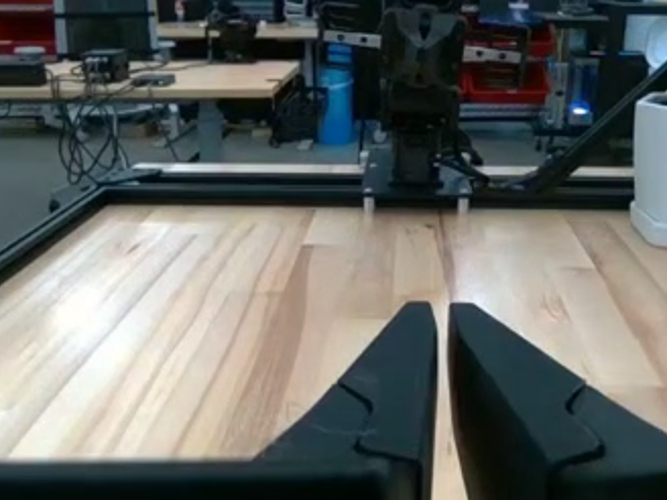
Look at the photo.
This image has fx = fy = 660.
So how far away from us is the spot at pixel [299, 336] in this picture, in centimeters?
Measured from the camera, the spot at pixel [299, 336] is 49.5 centimeters away.
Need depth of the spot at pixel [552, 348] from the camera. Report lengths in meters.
The distance between the lens and the spot at pixel [552, 348] is 0.463 meters.
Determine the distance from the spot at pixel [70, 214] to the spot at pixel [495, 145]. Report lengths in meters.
The vector from the spot at pixel [70, 214] to the spot at pixel [495, 145] has a length of 3.791 meters.
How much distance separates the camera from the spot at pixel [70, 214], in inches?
Measured from the camera, the spot at pixel [70, 214] is 28.7 inches away.
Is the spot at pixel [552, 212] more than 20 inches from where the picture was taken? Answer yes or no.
yes
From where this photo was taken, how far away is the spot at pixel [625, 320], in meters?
The distance from the camera to the spot at pixel [625, 320] is 0.496 meters.
